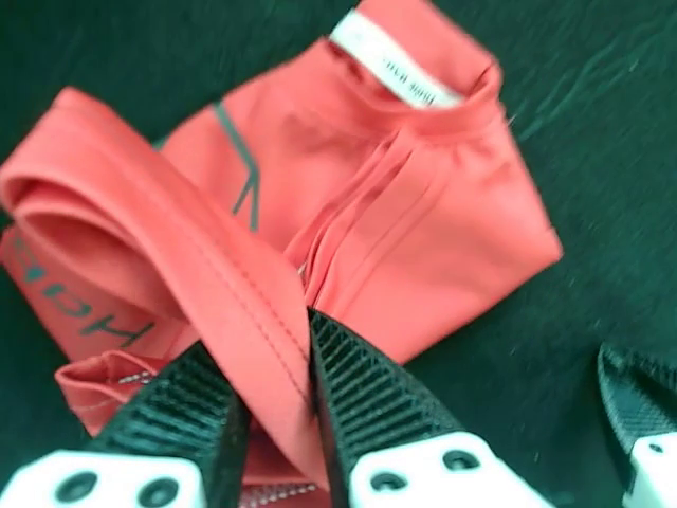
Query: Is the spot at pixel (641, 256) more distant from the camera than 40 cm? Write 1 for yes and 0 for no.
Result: 0
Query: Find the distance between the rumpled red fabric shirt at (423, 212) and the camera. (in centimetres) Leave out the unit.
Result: 17.5
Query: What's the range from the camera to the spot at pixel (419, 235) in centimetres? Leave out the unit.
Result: 17.8
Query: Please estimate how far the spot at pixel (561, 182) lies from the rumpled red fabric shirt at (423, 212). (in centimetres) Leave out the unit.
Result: 6.9
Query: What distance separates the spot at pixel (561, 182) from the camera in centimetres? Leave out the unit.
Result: 20.2
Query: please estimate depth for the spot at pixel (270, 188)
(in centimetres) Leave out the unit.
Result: 18.8
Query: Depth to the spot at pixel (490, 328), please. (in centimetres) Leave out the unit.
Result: 21.0
